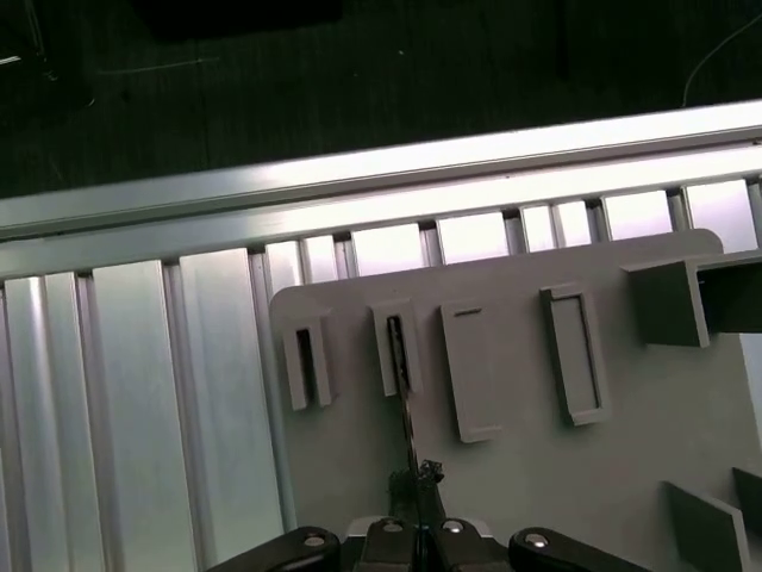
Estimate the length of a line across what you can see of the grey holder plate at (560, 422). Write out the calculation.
Real size ≈ 20.8 cm
Opposite edges: (289, 452), (749, 397)
Apparent size = √((749 - 289)² + (452 - 397)²) = 463 px
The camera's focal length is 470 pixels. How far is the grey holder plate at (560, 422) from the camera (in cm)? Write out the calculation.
Distance from the camera = focal length × real size / apparent size = 470 × 20.8 / 463 = 21.1 cm
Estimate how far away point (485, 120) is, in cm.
105.5
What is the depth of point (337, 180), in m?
0.218
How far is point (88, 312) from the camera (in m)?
0.215
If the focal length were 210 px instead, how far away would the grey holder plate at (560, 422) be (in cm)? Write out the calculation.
Distance from the camera = focal length × real size / apparent size = 210 × 20.8 / 463 = 9.4 cm
